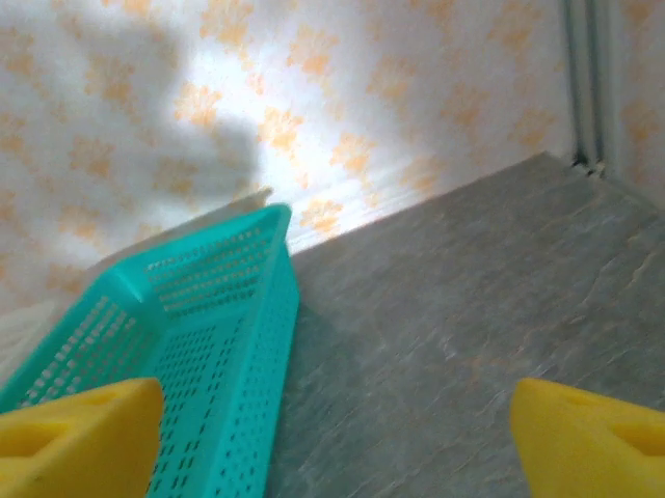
Horizontally speaking, is the teal basket located at x=194, y=313 right of the tool tip?
no
Report the distance the teal basket located at x=194, y=313 lies ahead of the fingertips along the gripper's heading. (in centimeters) Just the number.
34.7
